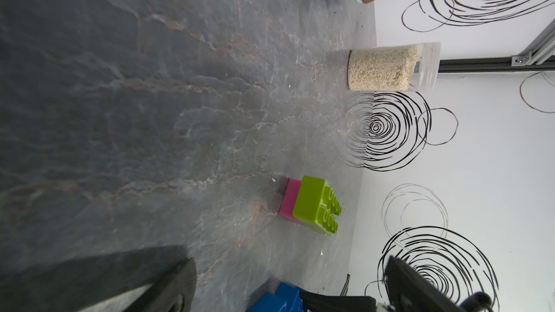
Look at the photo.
**Question:** How far in the gripper's pointing direction does the lime brick located at column 313, row 204 lie beyond the fingertips?
**Answer:** about 5.9 centimetres

